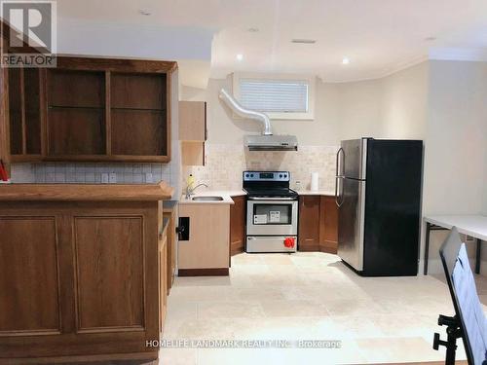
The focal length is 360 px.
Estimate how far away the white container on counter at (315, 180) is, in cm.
549.6
